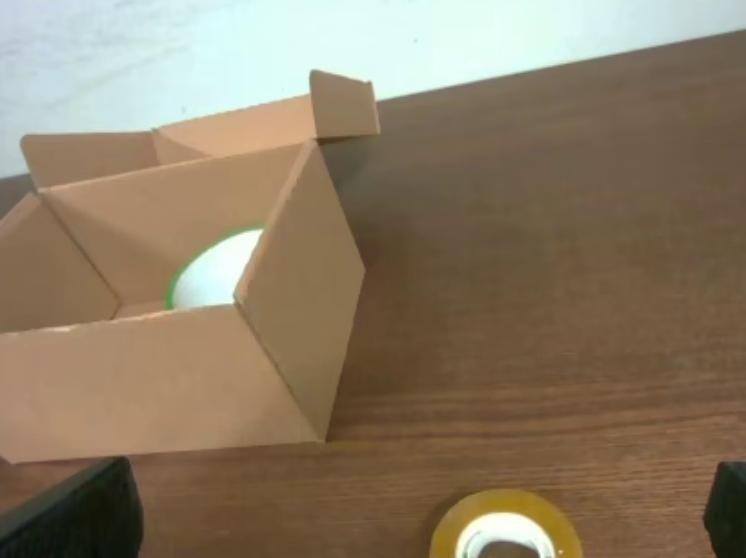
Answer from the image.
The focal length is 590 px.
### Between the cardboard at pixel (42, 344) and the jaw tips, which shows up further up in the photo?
The cardboard at pixel (42, 344).

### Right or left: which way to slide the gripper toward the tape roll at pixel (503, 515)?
Right.

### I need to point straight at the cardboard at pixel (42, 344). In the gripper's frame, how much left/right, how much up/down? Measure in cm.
16.9 cm left, then 6.4 cm down.

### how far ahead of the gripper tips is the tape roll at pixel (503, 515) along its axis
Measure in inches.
3.8 in.

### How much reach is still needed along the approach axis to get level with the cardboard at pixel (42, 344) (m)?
0.146 m.

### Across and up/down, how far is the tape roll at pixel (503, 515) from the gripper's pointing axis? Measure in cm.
2.9 cm right, then 11.0 cm down.

